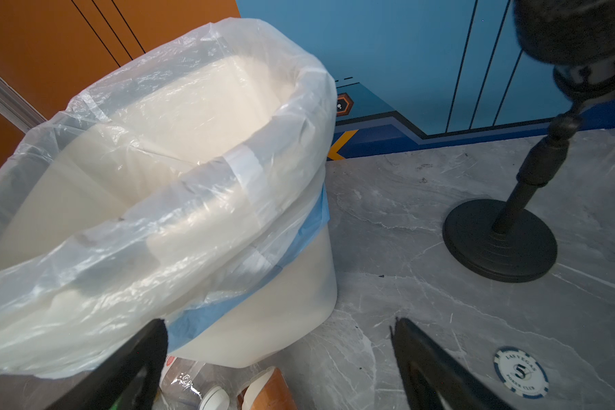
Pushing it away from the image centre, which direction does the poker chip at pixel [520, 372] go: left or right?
Right
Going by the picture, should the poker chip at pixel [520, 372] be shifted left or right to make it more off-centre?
Right
